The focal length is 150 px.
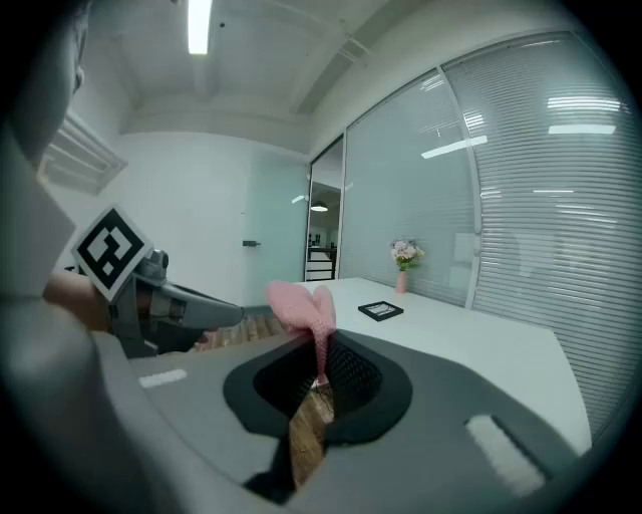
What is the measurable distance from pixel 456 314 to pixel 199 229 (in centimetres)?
251.6

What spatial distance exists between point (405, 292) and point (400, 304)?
0.23m

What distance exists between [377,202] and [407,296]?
2.334ft

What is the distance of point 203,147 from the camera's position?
1.50 m

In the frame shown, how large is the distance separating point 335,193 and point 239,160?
6.444 feet

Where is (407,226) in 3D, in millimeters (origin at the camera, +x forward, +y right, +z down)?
(865, 528, -172)

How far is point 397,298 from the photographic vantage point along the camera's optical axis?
0.70 m

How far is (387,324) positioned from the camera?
45.0 centimetres

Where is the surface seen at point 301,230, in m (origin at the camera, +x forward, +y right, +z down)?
(2.307, -0.334, -0.365)

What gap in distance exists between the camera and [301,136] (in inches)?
85.69

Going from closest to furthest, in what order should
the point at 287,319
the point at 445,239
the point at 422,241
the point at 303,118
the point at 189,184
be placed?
the point at 287,319 < the point at 445,239 < the point at 422,241 < the point at 189,184 < the point at 303,118

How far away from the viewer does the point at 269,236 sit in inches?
81.45

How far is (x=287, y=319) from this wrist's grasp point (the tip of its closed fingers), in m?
0.02

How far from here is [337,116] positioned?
1.54m

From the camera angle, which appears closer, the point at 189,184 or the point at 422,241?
the point at 422,241

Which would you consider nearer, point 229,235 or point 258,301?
point 229,235

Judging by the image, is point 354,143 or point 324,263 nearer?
point 354,143

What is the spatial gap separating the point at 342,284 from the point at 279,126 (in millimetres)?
2627

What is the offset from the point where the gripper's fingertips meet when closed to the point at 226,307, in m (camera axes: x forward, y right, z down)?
(0.042, -0.102, 0.007)

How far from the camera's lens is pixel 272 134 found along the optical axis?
1.95 meters

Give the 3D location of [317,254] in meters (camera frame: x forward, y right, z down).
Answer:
(2.889, -0.106, 0.010)

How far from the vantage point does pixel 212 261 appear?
1740 millimetres

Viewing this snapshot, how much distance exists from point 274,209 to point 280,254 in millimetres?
661

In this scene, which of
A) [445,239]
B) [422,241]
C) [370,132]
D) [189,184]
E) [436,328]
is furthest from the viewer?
[189,184]

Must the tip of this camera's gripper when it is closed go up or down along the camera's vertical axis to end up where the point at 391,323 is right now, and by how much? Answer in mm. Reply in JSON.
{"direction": "down", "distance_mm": 180}

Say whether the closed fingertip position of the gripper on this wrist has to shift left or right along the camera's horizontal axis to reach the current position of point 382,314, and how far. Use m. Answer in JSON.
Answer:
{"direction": "right", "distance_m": 0.222}

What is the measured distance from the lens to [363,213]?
1.22 metres
